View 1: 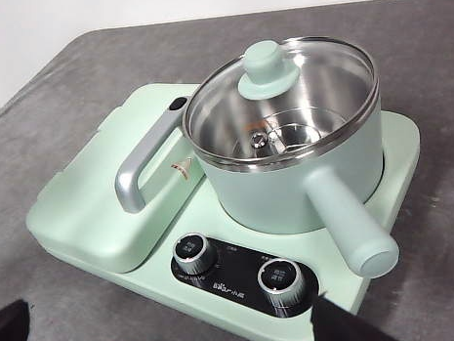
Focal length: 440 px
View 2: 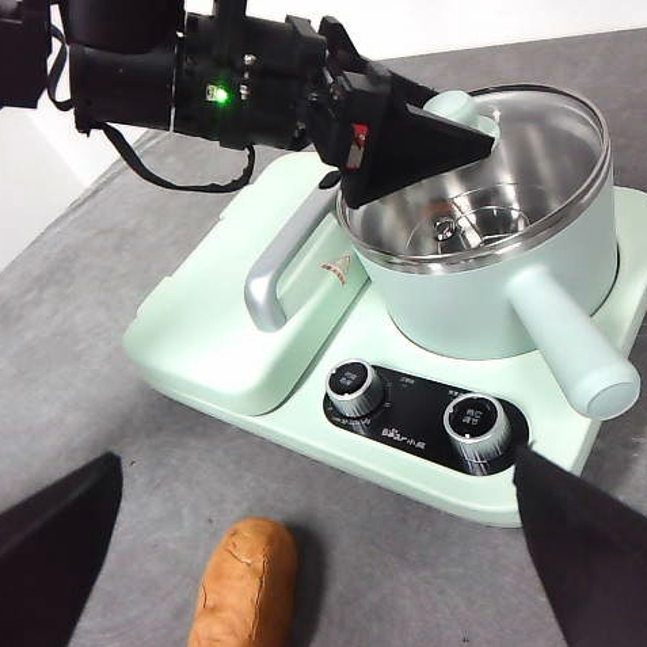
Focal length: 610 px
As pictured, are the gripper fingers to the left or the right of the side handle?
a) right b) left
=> b
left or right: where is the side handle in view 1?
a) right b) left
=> b
